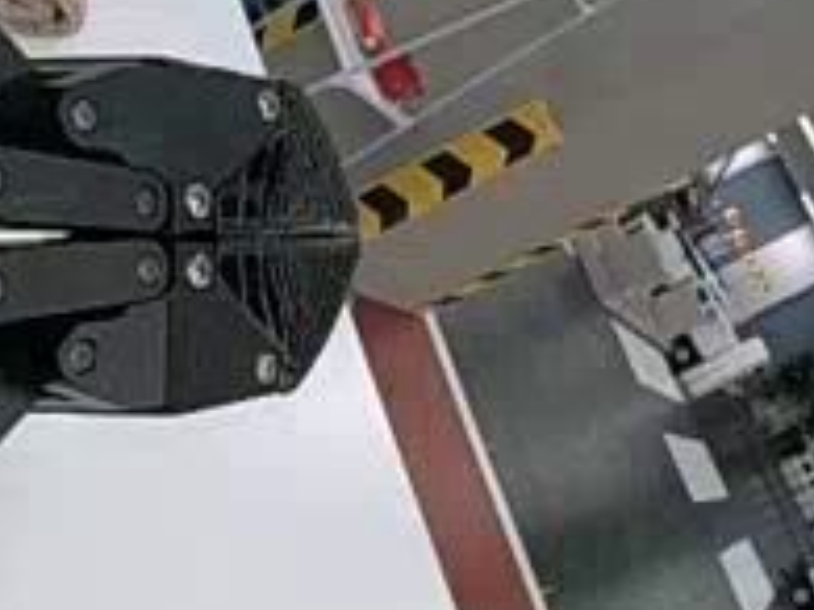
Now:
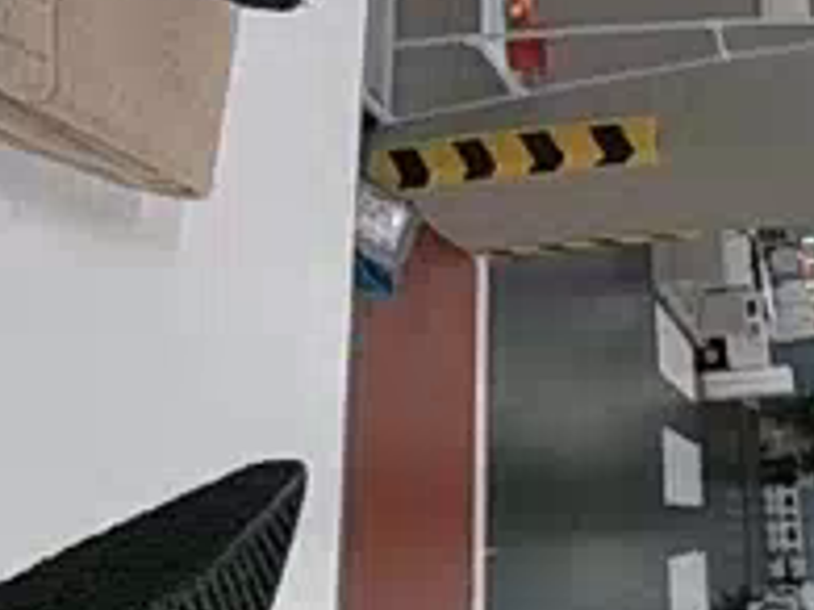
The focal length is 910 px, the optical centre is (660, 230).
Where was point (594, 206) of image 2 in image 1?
[519, 209]
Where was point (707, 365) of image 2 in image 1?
[681, 365]
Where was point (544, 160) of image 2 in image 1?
[454, 180]
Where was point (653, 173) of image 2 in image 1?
[561, 153]
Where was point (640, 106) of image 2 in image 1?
[521, 96]
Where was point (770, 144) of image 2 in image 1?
[660, 81]
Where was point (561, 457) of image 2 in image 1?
[579, 486]
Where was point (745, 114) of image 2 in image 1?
[626, 61]
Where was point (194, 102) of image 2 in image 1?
out of view
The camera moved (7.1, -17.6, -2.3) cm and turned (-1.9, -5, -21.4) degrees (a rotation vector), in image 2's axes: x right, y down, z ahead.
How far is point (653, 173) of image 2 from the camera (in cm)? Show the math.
In image 1: (561, 153)
Lens distortion: small
Corrected for the turn = (561, 153) rotated by (1.9, 5, 21.4) degrees = (679, 107)
Parallax in y = 107 − 173 = -66 px
Pixels from centre = 107 − 230 = -123 px
Depth = (focal length × move down − pixels from centre × move ahead) ÷ parallax = (910 × (-17.6) − (-123) × (-2.3)) ÷ (-66) = (-16016 − 282.9) ÷ (-66) = -16298.9 ÷ (-66) = 247.0 cm
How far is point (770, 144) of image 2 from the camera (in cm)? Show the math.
In image 1: (660, 81)
Lens distortion: small
Corrected for the turn = (660, 81) rotated by (1.9, 5, 21.4) degrees = (799, 75)
Parallax in y = 75 − 144 = -69 px
Pixels from centre = 75 − 230 = -155 px
Depth = (focal length × move down − pixels from centre × move ahead) ÷ parallax = (910 × (-17.6) − (-155) × (-2.3)) ÷ (-69) = (-16016 − 356.5) ÷ (-69) = -16372.5 ÷ (-69) = 237.3 cm
